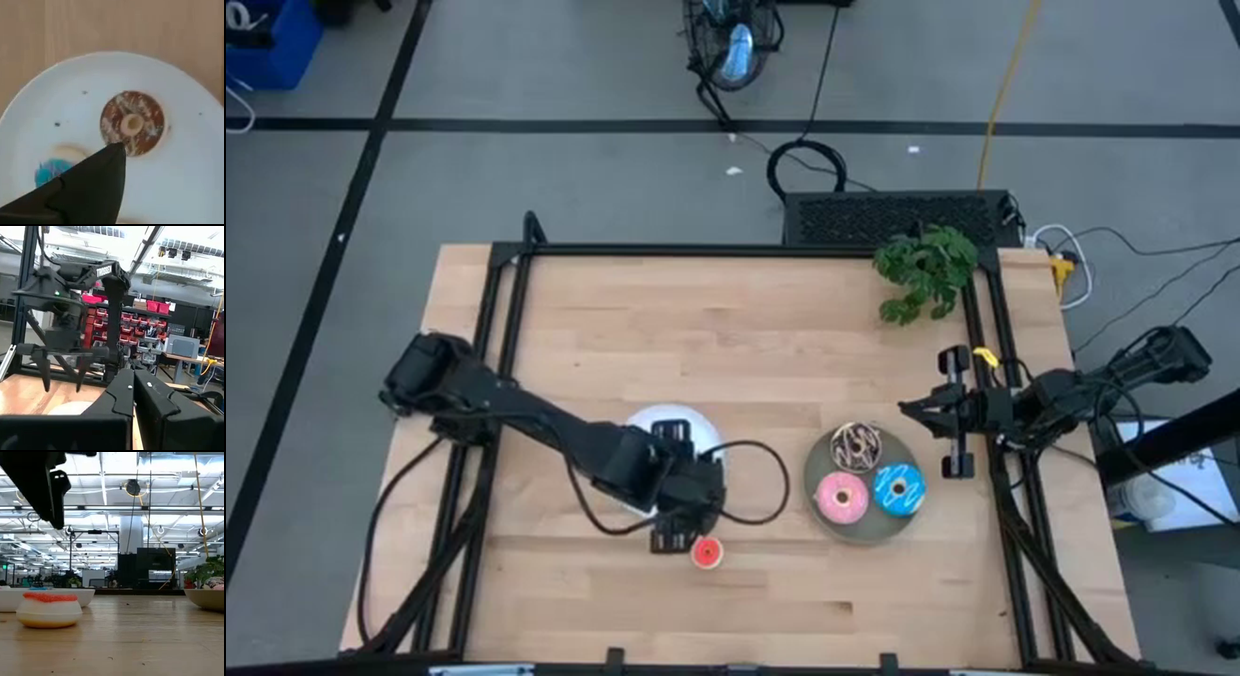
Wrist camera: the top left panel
Tell me how far into the scene the white plate at (187, 199) sits, measured from the camera. I need it in m. Roughly is fine. Answer: Maybe 0.20 m.
Depth estimate for the point at (26, 69), please. I need it in m. Roughly is fine. Answer: I'd estimate 0.24 m.
From this vantage point, how far off is the brown donut at (132, 122)? I need it in m. Roughly is fine. Answer: Close to 0.20 m.
What distance is the point at (137, 48) from the camera at? I need it in m. Roughly is fine. Answer: It's 0.21 m away.
What is the Euclidean distance between the brown donut at (132, 122) and the point at (137, 48)? I need it in m. Roughly is fine. Answer: About 0.06 m apart.
Can you estimate how far the point at (196, 32) is from the point at (26, 69)? I need it in m. Roughly is fine. Answer: 0.14 m or so.
closest to cam between the point at (196, 32) and the point at (19, 83)? Answer: That's the point at (196, 32).
